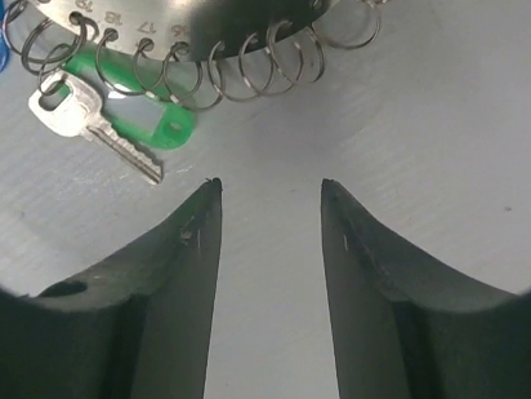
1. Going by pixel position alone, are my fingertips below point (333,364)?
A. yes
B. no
B
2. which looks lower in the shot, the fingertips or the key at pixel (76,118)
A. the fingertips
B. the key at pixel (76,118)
A
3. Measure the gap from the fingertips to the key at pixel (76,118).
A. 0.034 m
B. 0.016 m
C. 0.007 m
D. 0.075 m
D
